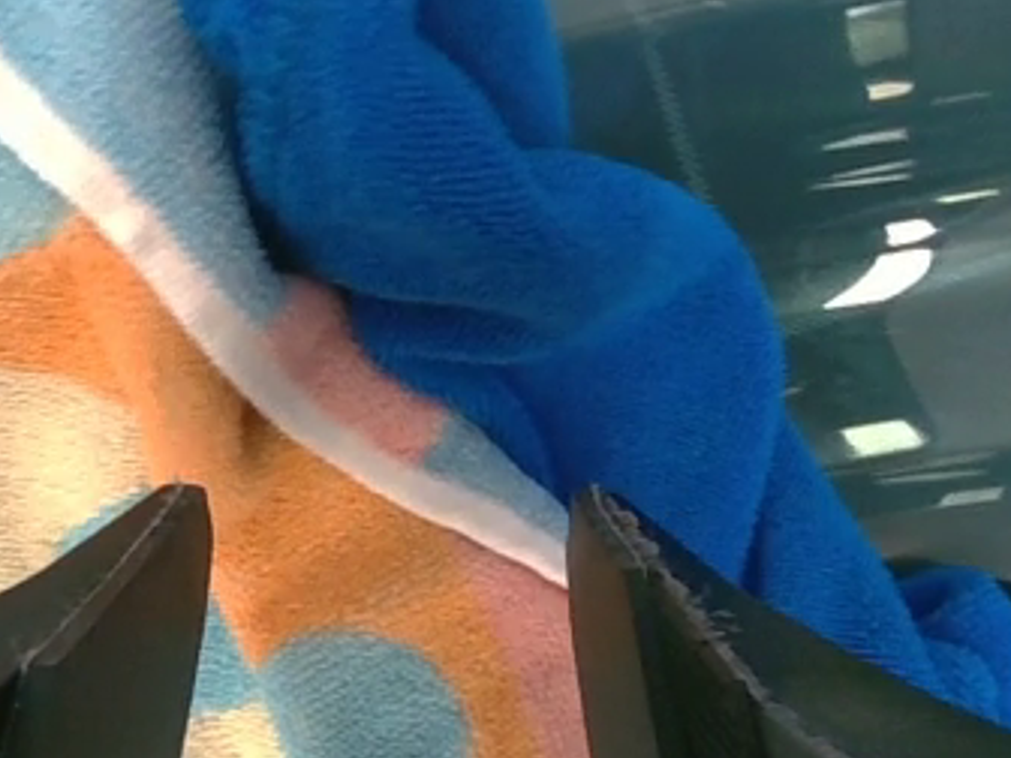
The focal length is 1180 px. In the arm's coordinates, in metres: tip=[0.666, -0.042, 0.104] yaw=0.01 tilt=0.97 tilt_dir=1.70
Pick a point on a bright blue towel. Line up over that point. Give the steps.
Bright blue towel: pixel (461, 163)
Going straight down, the gripper lands at: (394, 511)
Error right in the picture ~ 0.013 m
Error up in the picture ~ 0.038 m
Picture right, in the arm's axes = (cos(yaw), sin(yaw)) = (cos(0.01), sin(0.01)) = (1.000, 0.010)
Picture up, in the arm's axes = (-sin(yaw), cos(yaw)) = (-0.010, 1.000)
Move = error right * picture right + error up * picture up = 0.013 * (1.000, 0.010) + 0.038 * (-0.010, 1.000) = (0.013, 0.038) m
Target = tip + move = (0.666, -0.042) + (0.013, 0.038) = (0.679, -0.004) m
Length of the move = sqrt(0.013**2 + 0.038**2) = 0.040 m
Lined up already (within 0.02 m)? 0.040 >= 0.02, so no
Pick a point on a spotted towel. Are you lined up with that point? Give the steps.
Spotted towel: pixel (341, 705)
Going straight down, the gripper lands at: (394, 511)
Error right in the picture ~ -0.009 m
Error up in the picture ~ -0.027 m
Picture right, in the arm's axes = (cos(yaw), sin(yaw)) = (cos(0.01), sin(0.01)) = (1.000, 0.010)
Picture up, in the arm's axes = (-sin(yaw), cos(yaw)) = (-0.010, 1.000)
Move = error right * picture right + error up * picture up = -0.009 * (1.000, 0.010) + (-0.027) * (-0.010, 1.000) = (-0.009, -0.027) m
Target = tip + move = (0.666, -0.042) + (-0.009, -0.027) = (0.657, -0.069) m
Length of the move = sqrt((-0.009)**2 + (-0.027)**2) = 0.028 m
Lined up (within 0.02 m)? 0.028 >= 0.02, so no
